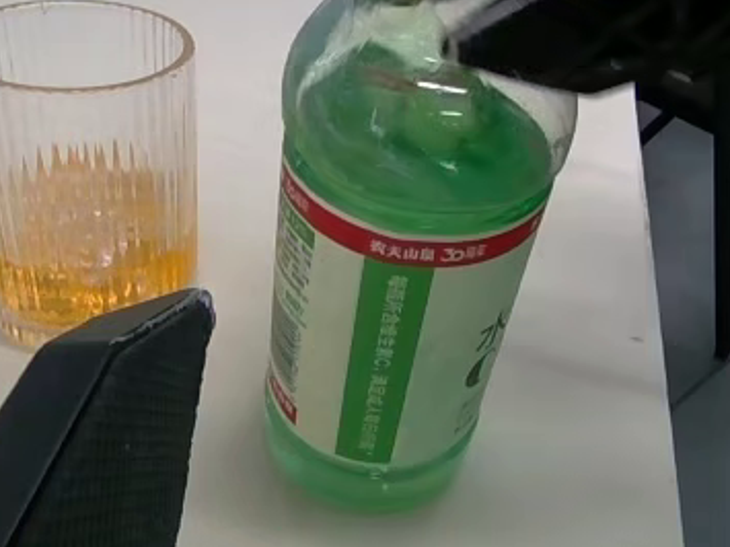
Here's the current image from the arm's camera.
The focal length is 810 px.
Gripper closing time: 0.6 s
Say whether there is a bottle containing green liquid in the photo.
Yes, there is.
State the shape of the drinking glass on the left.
The drinking glass is cylindrical with a round rim.
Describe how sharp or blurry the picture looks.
Slightly soft and blurry
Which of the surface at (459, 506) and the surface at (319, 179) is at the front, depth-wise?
the surface at (319, 179)
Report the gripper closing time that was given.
The gripper closing time is 0.6 s.
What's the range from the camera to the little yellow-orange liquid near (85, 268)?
approximately 24.4 cm
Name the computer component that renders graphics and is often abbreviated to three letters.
GPU (graphics processing unit)
